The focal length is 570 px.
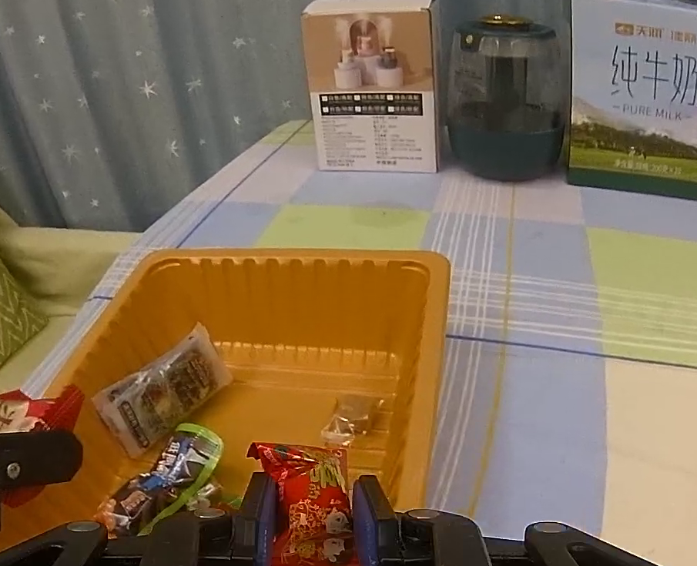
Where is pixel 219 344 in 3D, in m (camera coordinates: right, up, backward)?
(-0.094, -0.044, -0.414)

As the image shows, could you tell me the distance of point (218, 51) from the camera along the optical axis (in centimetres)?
86.0

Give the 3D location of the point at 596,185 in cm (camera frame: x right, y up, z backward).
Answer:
(26.2, 10.8, -56.7)

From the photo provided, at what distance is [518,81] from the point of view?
21.14 inches

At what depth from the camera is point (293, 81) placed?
2.806 feet

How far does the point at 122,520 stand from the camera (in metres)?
0.259

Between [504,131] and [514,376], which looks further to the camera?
[504,131]

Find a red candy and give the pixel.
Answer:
[312, 512]

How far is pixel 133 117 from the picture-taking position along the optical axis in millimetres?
967

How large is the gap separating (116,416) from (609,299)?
0.358 m

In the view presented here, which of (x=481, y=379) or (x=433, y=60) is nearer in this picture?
(x=481, y=379)

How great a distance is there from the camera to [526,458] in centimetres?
30.7

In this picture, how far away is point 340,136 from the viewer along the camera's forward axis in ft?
2.060

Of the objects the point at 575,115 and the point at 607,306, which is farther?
the point at 575,115

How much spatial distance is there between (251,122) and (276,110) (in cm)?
5.5

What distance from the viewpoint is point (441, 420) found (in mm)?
338

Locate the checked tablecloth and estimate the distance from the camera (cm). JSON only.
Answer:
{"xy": [662, 435], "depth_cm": 30.5}

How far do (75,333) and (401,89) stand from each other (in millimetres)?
398

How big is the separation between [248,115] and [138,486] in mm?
752
